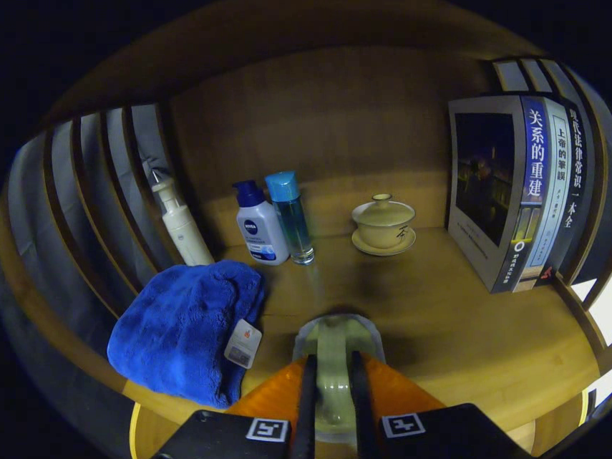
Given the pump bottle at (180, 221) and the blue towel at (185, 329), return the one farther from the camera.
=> the pump bottle
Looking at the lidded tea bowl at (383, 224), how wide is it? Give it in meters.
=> 0.070 m
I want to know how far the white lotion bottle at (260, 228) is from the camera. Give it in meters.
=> 0.291 m
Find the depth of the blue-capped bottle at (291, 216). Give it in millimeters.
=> 277 mm
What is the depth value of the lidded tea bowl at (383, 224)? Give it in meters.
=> 0.270 m
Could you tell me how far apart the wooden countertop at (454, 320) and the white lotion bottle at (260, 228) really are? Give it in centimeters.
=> 25.9 cm
